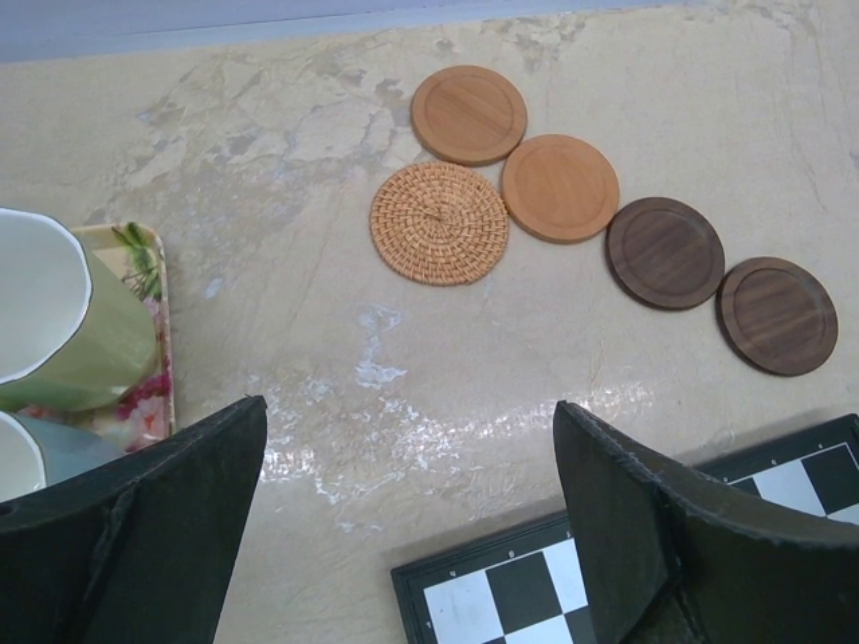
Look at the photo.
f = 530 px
In the camera's view, which way, left or right, should the cup be pushed to move it toward the gripper?
right
Would the cup get closer to the centre if the camera's view shifted right?
no
